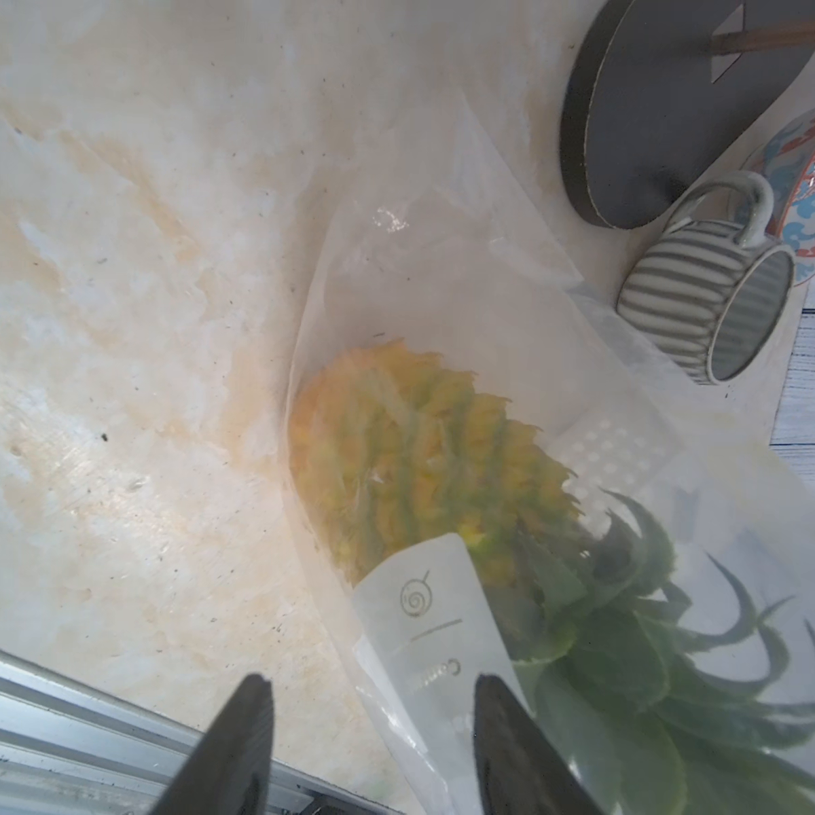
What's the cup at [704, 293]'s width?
roughly 9.9 centimeters
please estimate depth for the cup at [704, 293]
roughly 28.9 centimeters
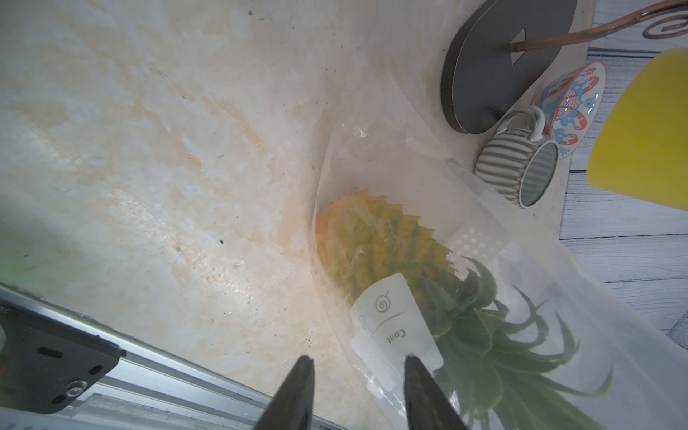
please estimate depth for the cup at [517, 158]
roughly 30.9 centimeters
